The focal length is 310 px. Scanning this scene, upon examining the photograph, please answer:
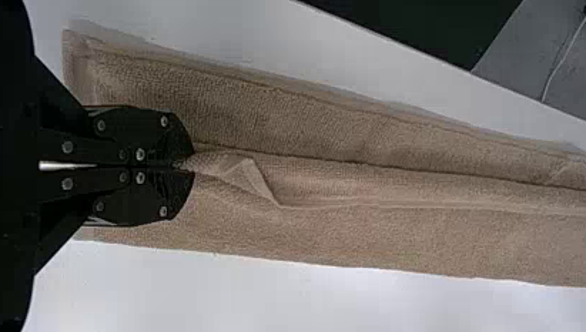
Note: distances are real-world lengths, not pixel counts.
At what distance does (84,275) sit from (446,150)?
0.34 metres

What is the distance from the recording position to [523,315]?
1.536 ft

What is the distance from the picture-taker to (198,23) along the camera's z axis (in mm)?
174

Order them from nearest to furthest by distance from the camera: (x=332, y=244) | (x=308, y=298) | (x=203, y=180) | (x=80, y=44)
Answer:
(x=80, y=44) < (x=203, y=180) < (x=332, y=244) < (x=308, y=298)

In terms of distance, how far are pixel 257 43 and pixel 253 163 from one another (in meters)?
0.08

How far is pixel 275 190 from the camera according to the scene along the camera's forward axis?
246mm

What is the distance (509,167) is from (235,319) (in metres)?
0.33

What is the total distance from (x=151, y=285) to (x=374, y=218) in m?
0.22

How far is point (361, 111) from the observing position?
8.68 inches

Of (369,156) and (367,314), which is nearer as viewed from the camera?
(369,156)

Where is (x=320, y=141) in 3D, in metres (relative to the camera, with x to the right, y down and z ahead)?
(0.020, -0.018, 0.234)

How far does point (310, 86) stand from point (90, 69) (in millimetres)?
135

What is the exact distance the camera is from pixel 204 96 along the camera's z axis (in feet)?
0.67

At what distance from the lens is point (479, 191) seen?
273 millimetres

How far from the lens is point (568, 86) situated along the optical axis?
1242 mm

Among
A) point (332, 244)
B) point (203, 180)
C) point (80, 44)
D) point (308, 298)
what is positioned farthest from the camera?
point (308, 298)

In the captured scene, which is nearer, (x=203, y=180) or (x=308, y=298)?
(x=203, y=180)

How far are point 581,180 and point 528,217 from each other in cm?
5.8

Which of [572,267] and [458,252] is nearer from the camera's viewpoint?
[458,252]

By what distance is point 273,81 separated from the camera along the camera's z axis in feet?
0.66

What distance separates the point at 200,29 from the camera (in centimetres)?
17.6

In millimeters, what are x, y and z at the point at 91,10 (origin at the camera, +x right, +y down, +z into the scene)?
(-109, -85, 168)

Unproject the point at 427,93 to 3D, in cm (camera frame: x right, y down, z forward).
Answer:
(9.5, -5.2, 21.8)
